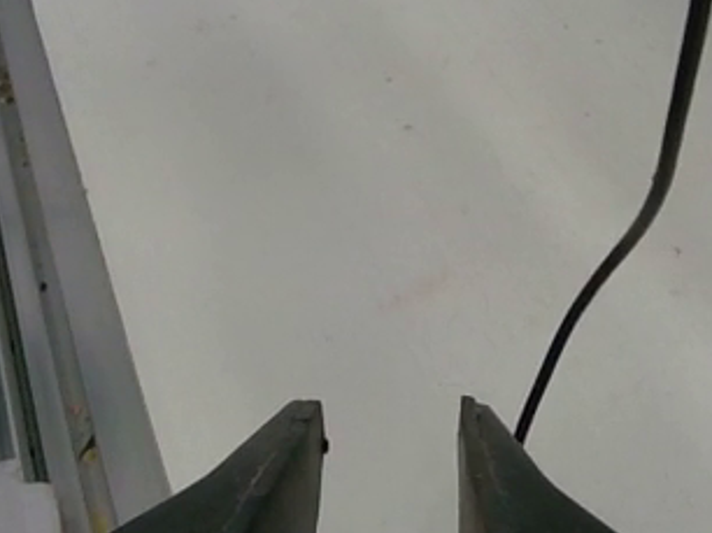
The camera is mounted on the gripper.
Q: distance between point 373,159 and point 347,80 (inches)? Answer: About 2.2 inches, straight-line.
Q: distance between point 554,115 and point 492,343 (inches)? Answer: About 4.6 inches, straight-line.
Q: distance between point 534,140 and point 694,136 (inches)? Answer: About 2.4 inches, straight-line.
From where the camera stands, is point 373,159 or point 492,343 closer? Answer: I'd say point 492,343.
